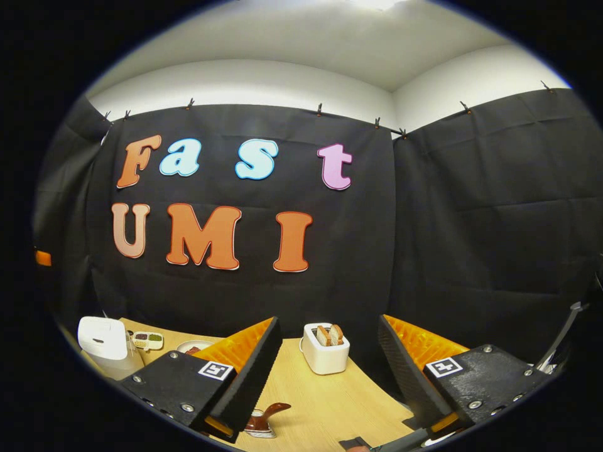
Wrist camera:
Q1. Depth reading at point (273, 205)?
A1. around 0.953m

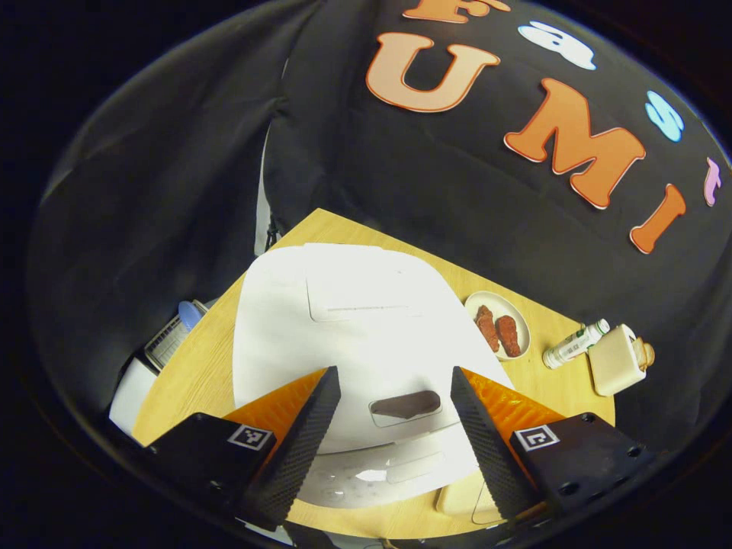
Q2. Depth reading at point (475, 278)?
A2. around 0.640m

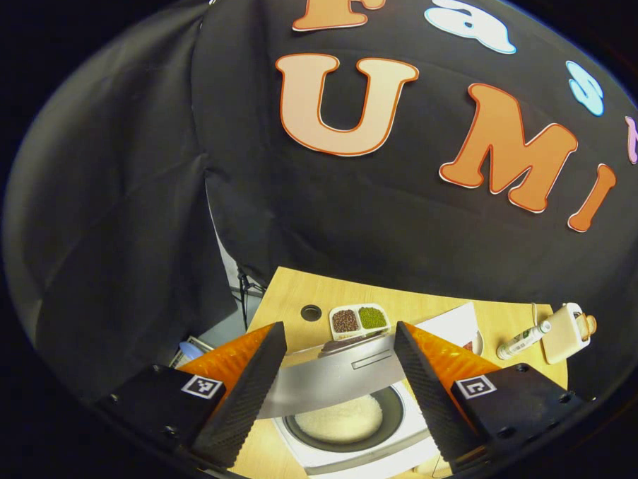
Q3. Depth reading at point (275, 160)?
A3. around 0.581m

